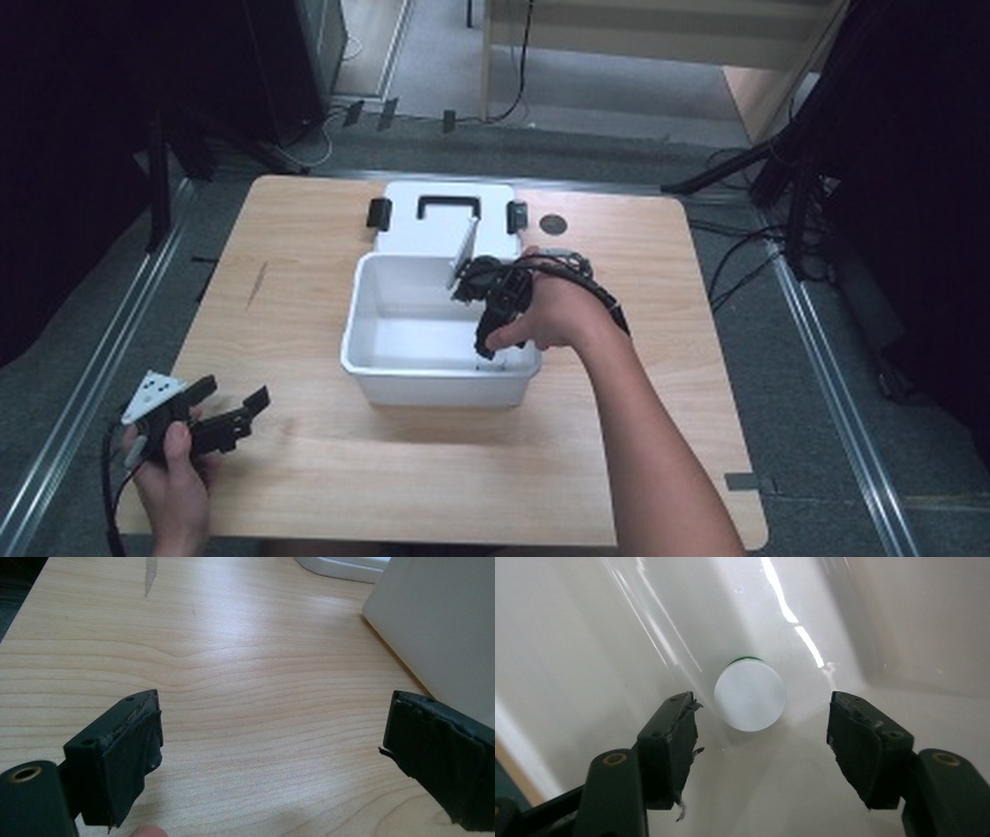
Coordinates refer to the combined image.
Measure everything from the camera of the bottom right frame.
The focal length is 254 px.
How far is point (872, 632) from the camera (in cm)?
18.5
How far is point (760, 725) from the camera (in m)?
0.140
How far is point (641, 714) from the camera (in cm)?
14.2
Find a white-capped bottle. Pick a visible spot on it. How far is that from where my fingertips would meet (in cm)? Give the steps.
Where the fingertips would meet: pixel (761, 716), depth ≈ 11.2 cm
White-capped bottle: pixel (748, 695), depth ≈ 13.7 cm
Forward = object depth − fingertip depth = 13.7 − 11.2 = 2.5 cm
Right of the fingertips ≈ -0.5 cm
Down from the fingertips ≈ -1.0 cm
Distance = √(forward² + right² + down²) = √(2.5² + (-0.5)² + (-1.0)²) = 2.7 cm
